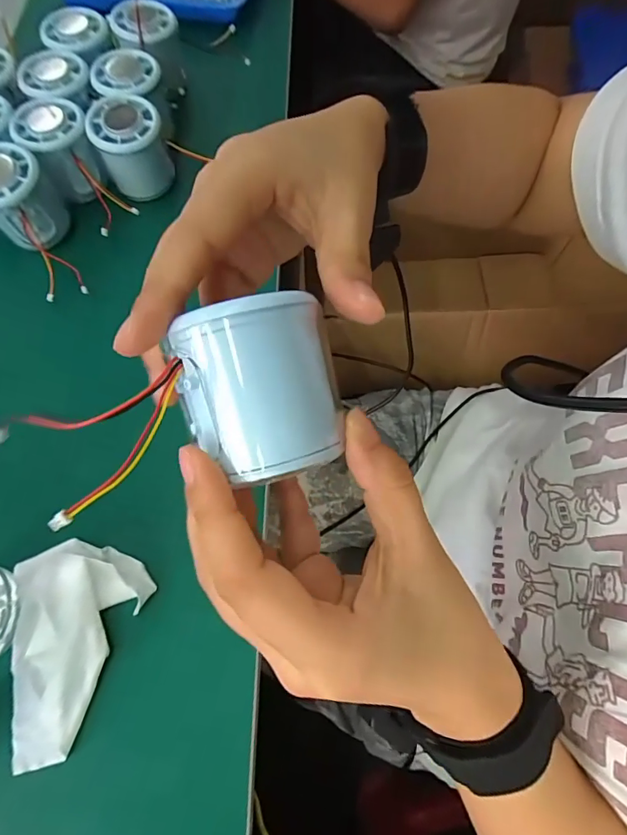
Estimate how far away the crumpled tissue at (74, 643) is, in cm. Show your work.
Edge pixels: (131, 557), (13, 775)
True size ≈ 14.6 cm
Size in pixels = √((131 − 13)² + (775 − 557)²) = 248 px
Focal length ≈ 450 px
Depth = focal length × true size ÷ size in pixels = 450 × 14.6 ÷ 248 = 26.5 cm
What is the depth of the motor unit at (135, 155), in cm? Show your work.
Edge pixels: (103, 97), (155, 199)
True size ≈ 9.7 cm
Size in pixels = √((155 − 103)² + (199 − 97)²) = 114 px
Depth = focal length × true size ÷ size in pixels = 450 × 9.7 ÷ 114 = 38.3 cm
